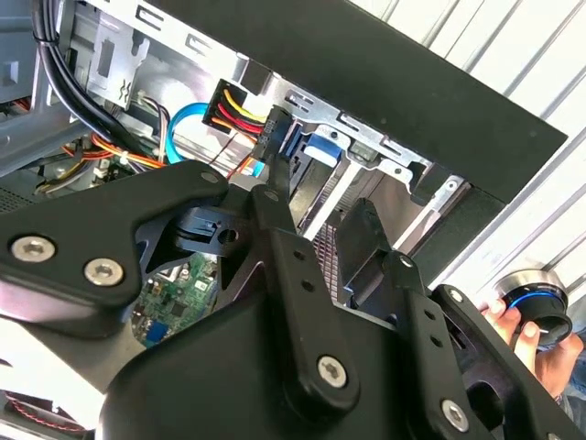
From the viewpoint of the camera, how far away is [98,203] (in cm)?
8.2

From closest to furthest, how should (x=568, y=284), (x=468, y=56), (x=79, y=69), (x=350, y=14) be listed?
(x=350, y=14), (x=468, y=56), (x=79, y=69), (x=568, y=284)

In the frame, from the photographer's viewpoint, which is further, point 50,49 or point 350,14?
point 50,49

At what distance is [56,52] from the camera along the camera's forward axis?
19.1cm

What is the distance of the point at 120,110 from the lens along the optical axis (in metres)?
0.330

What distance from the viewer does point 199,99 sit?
327mm

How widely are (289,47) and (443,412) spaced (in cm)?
13.0

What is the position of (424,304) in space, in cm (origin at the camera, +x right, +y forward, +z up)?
(3.6, 10.0, -2.4)

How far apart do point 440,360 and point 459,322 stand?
34 millimetres

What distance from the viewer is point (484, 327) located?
11.0cm

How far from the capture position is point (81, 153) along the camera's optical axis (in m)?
0.308

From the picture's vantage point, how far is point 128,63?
0.262 metres

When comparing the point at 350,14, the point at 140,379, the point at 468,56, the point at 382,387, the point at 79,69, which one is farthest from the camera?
the point at 79,69

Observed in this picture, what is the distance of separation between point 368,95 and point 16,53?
0.260 metres

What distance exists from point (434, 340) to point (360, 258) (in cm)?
4.8

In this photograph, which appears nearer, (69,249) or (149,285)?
(69,249)

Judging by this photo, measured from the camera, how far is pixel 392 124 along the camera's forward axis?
0.492 ft

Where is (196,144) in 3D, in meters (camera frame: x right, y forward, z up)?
(-0.093, 0.350, 0.071)

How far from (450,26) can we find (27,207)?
12.36 inches

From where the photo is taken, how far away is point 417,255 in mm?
181

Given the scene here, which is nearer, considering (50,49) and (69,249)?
(69,249)

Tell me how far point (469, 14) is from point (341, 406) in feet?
1.036

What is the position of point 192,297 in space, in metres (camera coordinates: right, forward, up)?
(-0.119, 0.432, -0.095)
